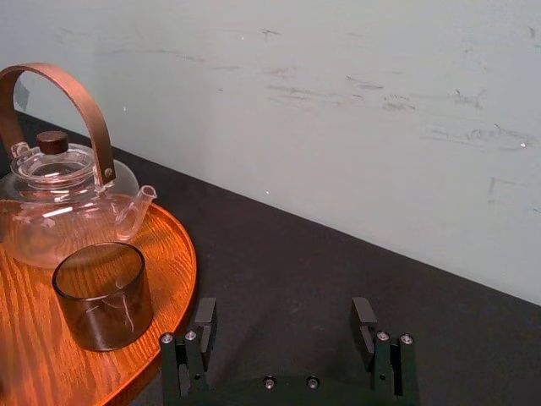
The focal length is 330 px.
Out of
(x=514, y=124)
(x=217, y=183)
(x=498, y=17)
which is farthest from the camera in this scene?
(x=217, y=183)

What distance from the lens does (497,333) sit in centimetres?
31.1

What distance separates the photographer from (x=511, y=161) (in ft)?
1.020

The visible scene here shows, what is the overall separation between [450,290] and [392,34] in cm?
26.9

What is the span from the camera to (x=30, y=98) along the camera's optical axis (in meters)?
0.720

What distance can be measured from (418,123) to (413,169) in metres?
0.050

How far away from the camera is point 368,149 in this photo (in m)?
0.376

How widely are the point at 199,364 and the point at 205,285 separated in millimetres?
199

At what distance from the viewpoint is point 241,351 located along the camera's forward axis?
10.89 inches

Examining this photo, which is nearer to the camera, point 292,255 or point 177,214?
point 292,255

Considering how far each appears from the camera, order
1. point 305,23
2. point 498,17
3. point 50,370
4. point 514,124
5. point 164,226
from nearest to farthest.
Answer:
point 50,370 < point 498,17 < point 514,124 < point 305,23 < point 164,226

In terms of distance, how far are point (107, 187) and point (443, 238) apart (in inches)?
14.31

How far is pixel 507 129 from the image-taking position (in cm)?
30.2

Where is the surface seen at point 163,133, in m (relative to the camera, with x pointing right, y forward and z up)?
(-0.176, 0.538, 0.122)

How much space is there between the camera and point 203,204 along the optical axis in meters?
0.477

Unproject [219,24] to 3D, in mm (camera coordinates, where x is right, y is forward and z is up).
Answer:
(-64, 401, 222)

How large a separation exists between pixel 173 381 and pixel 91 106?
0.816ft

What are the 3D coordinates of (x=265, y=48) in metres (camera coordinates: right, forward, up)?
(-0.008, 0.383, 0.185)

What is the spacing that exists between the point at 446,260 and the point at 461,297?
0.050 metres

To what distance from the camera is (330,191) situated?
0.425 meters

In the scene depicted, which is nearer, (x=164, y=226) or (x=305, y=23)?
(x=305, y=23)

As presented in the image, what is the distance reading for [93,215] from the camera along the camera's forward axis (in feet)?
1.038
